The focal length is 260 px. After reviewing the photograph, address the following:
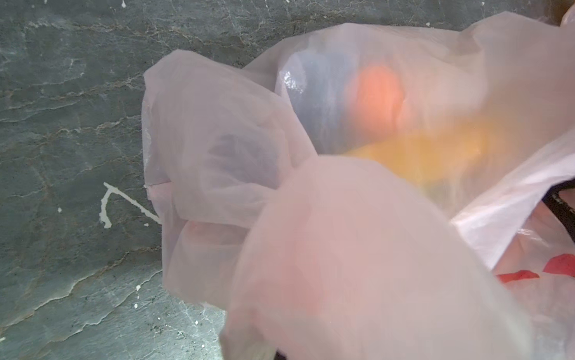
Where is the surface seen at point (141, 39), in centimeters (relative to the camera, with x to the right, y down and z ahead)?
(-9.7, -8.8, 18.1)

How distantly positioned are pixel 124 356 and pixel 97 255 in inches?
2.27

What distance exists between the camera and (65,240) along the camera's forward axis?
0.520 feet

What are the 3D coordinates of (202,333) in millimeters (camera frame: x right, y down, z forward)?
(-55, 93, 175)

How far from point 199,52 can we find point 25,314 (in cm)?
17.6

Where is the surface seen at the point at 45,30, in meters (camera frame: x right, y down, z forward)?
(-0.143, -0.083, 0.165)

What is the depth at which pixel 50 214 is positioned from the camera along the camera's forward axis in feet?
0.517

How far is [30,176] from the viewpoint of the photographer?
156 mm

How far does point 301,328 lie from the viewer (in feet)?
0.274

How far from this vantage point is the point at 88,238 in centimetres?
16.2

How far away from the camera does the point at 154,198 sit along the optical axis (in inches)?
6.83

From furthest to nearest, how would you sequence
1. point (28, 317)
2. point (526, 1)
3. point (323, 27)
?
point (526, 1) → point (323, 27) → point (28, 317)

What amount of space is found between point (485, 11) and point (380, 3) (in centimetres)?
17.3

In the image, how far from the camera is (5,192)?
0.153 meters

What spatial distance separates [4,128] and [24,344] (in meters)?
0.109

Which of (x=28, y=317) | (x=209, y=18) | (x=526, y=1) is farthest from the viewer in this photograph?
(x=526, y=1)

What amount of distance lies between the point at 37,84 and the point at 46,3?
0.047 m

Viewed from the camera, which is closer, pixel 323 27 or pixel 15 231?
pixel 15 231

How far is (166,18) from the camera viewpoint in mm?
187

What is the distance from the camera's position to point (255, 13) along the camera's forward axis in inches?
8.19

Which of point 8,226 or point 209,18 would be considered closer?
point 8,226

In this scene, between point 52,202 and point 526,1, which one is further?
point 526,1

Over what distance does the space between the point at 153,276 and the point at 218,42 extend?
157 mm
